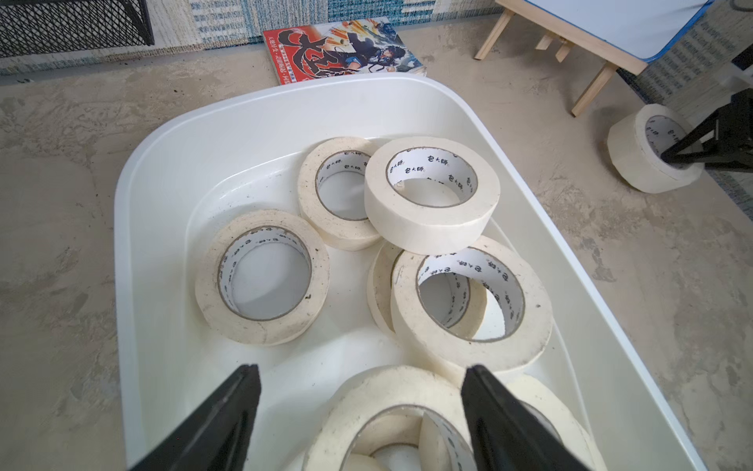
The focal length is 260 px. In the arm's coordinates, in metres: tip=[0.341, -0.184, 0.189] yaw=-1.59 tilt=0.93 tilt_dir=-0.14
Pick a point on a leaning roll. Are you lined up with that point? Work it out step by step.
Leaning roll: pixel (391, 391)
Going straight down, the gripper lands at: (339, 369)
Gap right in the image ≈ 0.024 m
Gap up in the image ≈ -0.009 m
Image right, in the arm's axes = (cos(yaw), sin(yaw)) = (cos(-1.59), sin(-1.59)) = (-0.019, -1.000)
Image up, in the arm's axes = (-sin(yaw), cos(yaw)) = (1.000, -0.019)
Move = gap right * image right + gap up * image up = 0.024 * (-0.019, -1.000) + (-0.009) * (1.000, -0.019) = (-0.009, -0.024) m
Goal = tip + move = (0.341, -0.184) + (-0.009, -0.024) = (0.332, -0.208) m
Length of the move = sqrt((-0.009)^2 + (-0.024)^2) = 0.026 m
Lined up (within 0.02 m)? 0.026 >= 0.02, so no
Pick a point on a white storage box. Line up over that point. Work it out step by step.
White storage box: pixel (122, 245)
Going straight down, the gripper lands at: (339, 369)
Gap right in the image ≈ -0.149 m
Gap up in the image ≈ 0.071 m
Image right, in the arm's axes = (cos(yaw), sin(yaw)) = (cos(-1.59), sin(-1.59)) = (-0.019, -1.000)
Image up, in the arm's axes = (-sin(yaw), cos(yaw)) = (1.000, -0.019)
Move = gap right * image right + gap up * image up = -0.149 * (-0.019, -1.000) + 0.071 * (1.000, -0.019) = (0.074, 0.148) m
Goal = tip + move = (0.341, -0.184) + (0.074, 0.148) = (0.415, -0.036) m
Length of the move = sqrt(0.074^2 + 0.148^2) = 0.165 m
Lined up before the move (within 0.02 m)? 0.165 >= 0.02, so no
